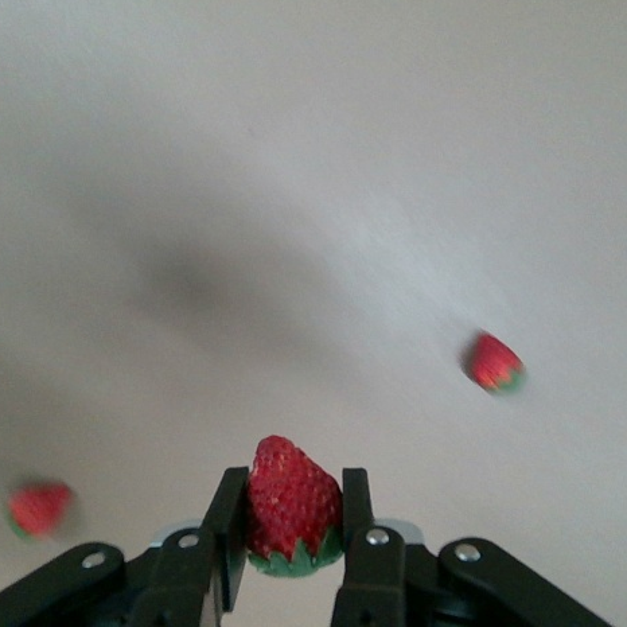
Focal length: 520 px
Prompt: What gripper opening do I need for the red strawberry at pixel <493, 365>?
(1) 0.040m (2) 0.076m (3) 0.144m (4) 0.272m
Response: 1

